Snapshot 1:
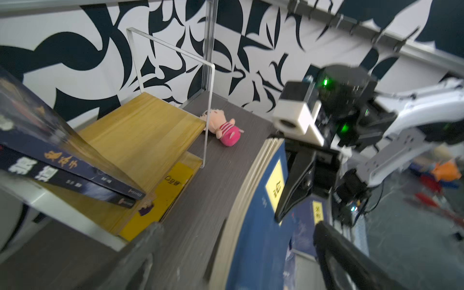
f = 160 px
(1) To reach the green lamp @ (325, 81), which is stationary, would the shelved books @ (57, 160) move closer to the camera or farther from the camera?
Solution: farther
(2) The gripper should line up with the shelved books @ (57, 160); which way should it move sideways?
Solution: left
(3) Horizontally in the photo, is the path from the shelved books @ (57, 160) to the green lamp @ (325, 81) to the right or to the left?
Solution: right
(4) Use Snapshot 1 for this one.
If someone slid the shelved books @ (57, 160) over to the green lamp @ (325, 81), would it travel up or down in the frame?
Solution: up
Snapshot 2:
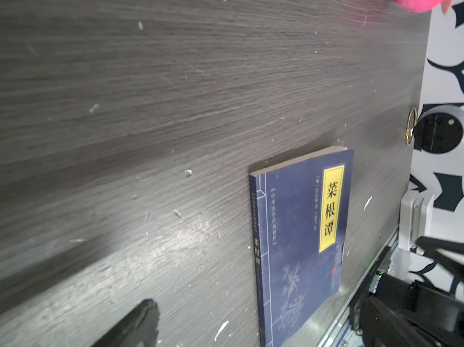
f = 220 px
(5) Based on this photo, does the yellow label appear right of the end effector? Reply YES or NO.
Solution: YES
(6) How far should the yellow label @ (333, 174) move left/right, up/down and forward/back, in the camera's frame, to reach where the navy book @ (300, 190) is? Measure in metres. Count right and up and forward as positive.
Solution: (-0.040, -0.016, -0.031)
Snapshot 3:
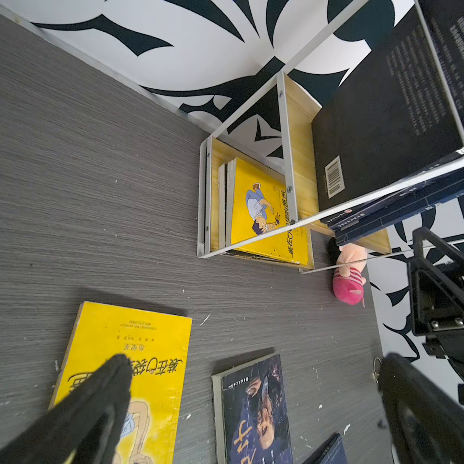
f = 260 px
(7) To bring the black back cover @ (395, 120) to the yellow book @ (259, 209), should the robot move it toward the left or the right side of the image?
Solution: left
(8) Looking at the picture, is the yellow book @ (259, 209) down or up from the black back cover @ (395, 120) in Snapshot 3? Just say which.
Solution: down
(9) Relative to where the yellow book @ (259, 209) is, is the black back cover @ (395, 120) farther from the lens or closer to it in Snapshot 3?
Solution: closer
